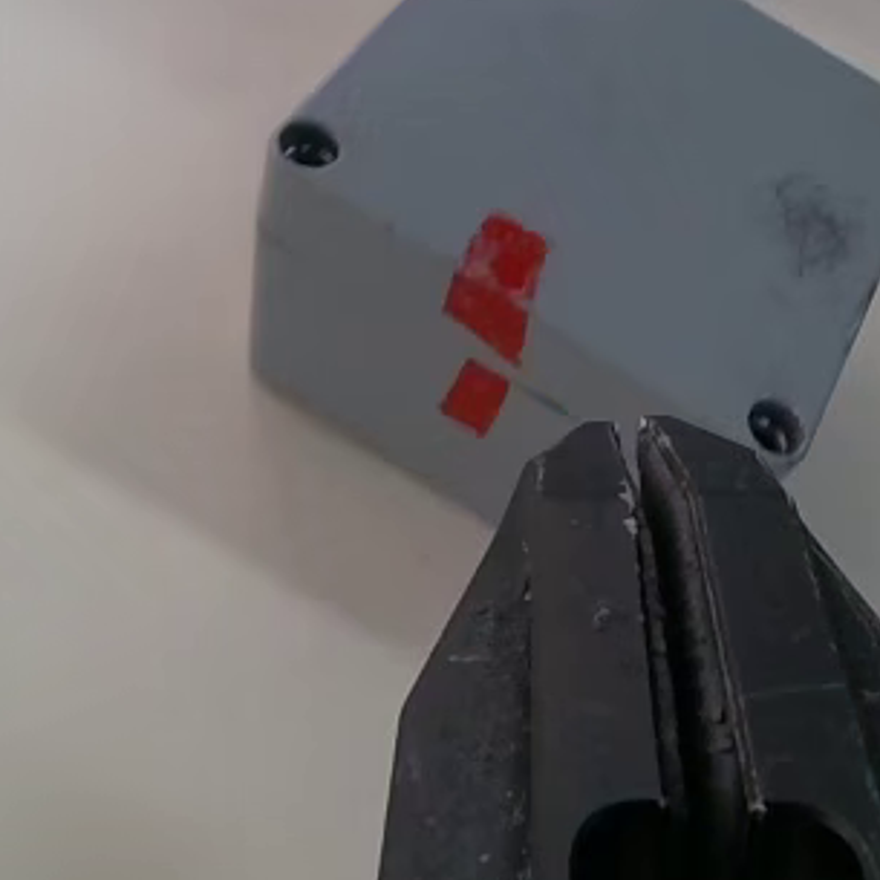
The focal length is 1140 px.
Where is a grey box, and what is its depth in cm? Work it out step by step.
Pixel: (575, 139)
Endpoints: (325, 85), (829, 388)
Size in pixels = sqrt((829 - 325)^2 + (388 - 85)^2) = 588 px
Actual size ≈ 7.6 cm
Depth = focal length * actual size / size in pixels = 1140 * 7.6 / 588 = 14.7 cm
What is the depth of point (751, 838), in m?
0.06
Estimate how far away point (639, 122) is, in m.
0.16
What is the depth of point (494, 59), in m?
0.16
